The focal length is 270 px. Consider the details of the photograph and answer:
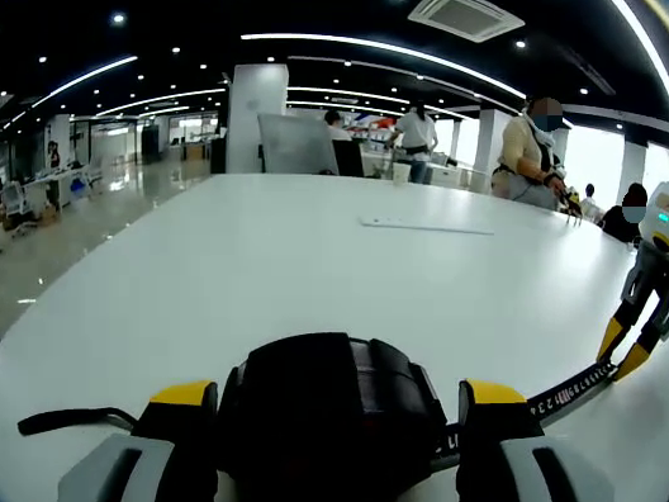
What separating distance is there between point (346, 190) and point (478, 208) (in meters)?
0.43

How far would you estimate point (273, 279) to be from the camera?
0.29 m

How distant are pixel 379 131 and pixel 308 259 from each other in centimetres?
541.6

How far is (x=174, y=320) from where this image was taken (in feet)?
0.67

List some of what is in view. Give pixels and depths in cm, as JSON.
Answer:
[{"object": "tape measure case", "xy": [327, 440], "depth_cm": 5.7}]

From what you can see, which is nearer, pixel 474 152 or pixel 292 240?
pixel 292 240

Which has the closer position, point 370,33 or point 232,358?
point 232,358

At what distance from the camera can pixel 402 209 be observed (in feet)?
2.04

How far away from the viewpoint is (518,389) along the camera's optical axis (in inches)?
6.04

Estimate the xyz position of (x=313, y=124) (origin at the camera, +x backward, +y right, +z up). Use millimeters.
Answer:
(-1250, -110, 639)

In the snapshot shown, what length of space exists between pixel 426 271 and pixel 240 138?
3963 mm

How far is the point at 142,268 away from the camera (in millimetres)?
276

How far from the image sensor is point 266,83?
3361 mm

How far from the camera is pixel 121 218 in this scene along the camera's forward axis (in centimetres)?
250.1

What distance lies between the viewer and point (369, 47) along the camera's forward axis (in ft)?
10.53

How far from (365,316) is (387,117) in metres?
5.78

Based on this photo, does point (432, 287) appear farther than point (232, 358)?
Yes

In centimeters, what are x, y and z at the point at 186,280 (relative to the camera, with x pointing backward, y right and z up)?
(-26.4, -16.4, -3.1)
